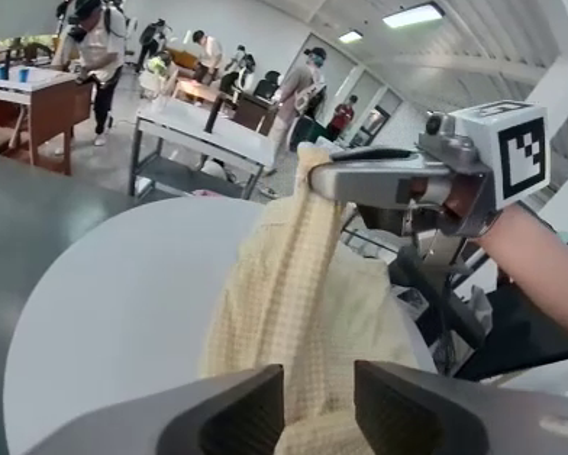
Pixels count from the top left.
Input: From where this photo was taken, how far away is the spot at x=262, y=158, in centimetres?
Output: 115.9 cm from the camera.
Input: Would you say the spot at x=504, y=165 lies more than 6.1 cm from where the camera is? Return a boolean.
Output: True
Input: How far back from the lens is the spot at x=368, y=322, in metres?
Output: 0.254 m, roughly.
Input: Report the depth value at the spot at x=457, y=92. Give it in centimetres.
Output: Its depth is about 304.9 cm.
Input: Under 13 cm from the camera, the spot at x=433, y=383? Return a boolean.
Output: True
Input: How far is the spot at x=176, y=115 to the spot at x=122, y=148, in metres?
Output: About 1.313 m, straight-line.
